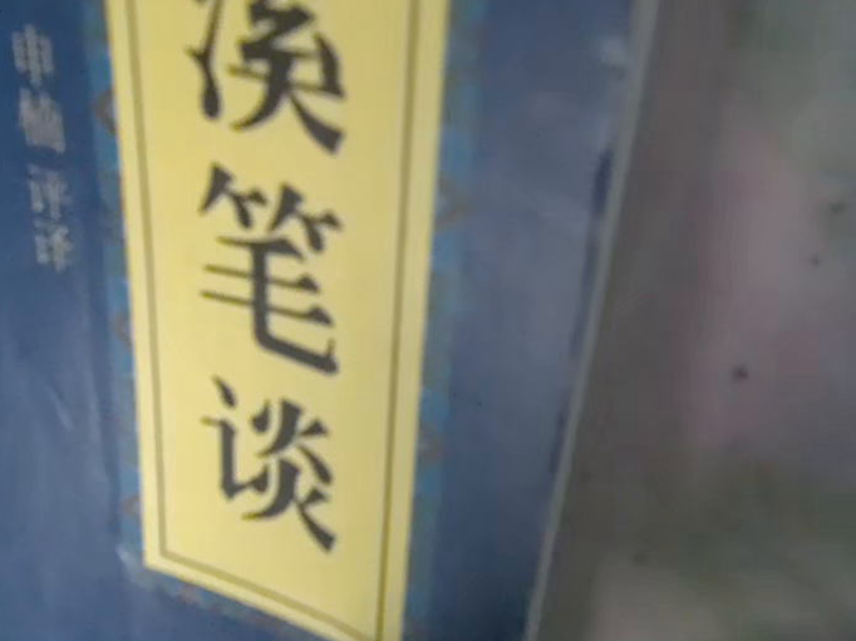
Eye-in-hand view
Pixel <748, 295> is zero centimetres above the work surface.
